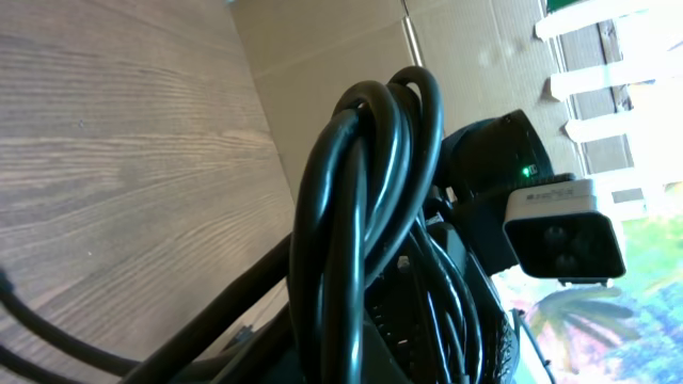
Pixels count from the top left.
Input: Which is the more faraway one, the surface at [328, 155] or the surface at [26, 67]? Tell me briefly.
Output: The surface at [26, 67] is more distant.
